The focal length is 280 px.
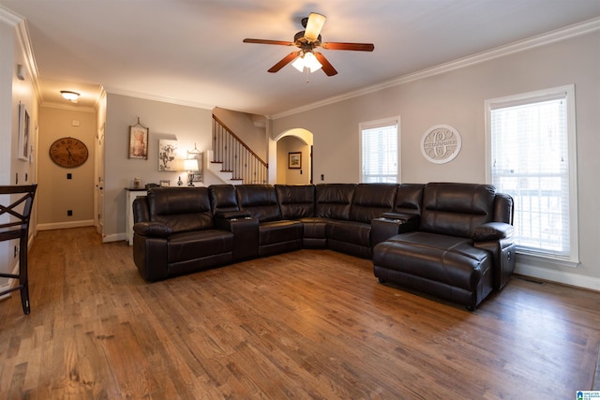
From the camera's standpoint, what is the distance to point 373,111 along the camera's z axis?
496cm

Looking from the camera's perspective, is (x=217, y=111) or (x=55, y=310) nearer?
(x=55, y=310)

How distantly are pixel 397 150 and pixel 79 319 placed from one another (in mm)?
4518

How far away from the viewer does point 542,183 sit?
3.22m

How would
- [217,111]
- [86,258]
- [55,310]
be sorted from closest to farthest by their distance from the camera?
1. [55,310]
2. [86,258]
3. [217,111]

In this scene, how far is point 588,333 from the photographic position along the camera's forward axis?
205 centimetres

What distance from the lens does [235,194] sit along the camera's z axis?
445 centimetres

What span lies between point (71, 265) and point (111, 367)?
2.74 metres

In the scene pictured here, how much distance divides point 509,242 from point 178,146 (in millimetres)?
5749

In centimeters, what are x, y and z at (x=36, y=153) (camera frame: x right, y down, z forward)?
(-510, -91, 540)

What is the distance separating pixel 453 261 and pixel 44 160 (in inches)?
315

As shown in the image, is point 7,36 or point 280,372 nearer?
point 280,372

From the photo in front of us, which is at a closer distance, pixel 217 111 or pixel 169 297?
pixel 169 297

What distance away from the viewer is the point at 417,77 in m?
4.30

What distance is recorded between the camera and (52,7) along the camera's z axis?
2689 mm

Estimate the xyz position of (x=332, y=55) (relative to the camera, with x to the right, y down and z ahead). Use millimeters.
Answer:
(424, -1894, 3668)

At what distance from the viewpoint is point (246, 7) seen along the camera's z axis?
2639mm

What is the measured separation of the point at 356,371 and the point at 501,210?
256 centimetres

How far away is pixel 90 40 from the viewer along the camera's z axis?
3305mm

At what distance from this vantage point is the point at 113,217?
517cm

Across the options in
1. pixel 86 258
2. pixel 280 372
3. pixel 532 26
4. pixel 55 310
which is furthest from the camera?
pixel 86 258

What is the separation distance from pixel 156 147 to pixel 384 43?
457 cm

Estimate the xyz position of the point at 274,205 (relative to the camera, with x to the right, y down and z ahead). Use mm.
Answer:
(-447, 98, 4852)
